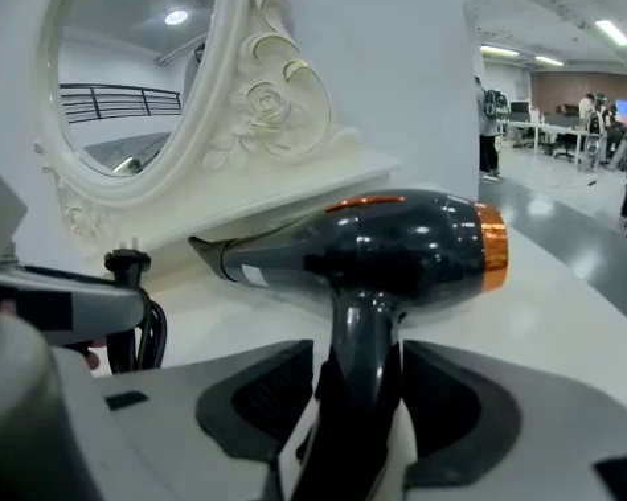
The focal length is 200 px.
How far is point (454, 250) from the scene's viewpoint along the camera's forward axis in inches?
3.35

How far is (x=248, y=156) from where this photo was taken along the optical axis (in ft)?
0.940

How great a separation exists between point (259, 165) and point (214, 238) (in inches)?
5.19

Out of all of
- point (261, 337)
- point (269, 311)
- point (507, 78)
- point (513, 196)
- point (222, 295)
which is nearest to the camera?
point (261, 337)

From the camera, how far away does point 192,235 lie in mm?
226

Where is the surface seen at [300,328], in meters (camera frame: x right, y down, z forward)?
(-0.012, 0.068, 0.172)

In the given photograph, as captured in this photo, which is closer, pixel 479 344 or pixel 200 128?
pixel 479 344

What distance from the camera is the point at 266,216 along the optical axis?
0.212m

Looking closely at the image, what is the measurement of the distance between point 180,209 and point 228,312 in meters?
0.221

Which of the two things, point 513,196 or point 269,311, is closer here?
point 269,311

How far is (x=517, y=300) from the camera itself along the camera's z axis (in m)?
0.103

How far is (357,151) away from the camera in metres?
0.270

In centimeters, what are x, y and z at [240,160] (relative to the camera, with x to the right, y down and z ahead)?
(-11.6, -13.5, 29.0)

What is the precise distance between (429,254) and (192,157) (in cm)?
34.5

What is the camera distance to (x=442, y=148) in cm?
30.9

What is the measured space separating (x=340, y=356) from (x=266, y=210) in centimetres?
15.8

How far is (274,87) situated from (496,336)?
0.356 m

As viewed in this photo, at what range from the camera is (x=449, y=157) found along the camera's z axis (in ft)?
1.043

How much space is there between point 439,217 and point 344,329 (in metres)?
0.077

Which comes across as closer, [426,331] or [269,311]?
[426,331]

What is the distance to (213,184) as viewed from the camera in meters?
0.310

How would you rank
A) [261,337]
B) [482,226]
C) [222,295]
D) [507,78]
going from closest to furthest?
[482,226], [261,337], [222,295], [507,78]

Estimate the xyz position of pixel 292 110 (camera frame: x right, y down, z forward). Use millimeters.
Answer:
(-35, -188, 240)
